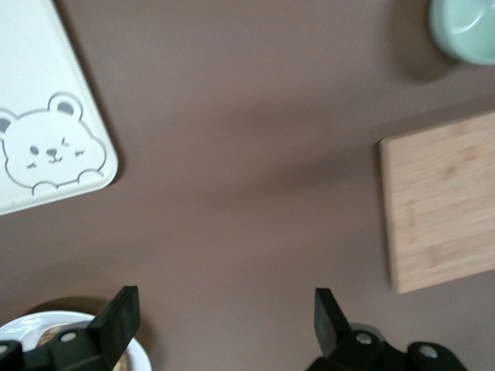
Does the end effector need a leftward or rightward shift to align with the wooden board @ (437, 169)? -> Right.
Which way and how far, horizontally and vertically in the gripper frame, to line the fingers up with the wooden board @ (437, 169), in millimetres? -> Right 255 mm / up 56 mm.
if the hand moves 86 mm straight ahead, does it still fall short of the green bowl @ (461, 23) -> Yes.
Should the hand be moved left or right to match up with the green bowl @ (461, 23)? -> Right.
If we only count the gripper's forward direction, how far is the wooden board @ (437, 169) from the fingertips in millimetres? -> Around 224 mm.
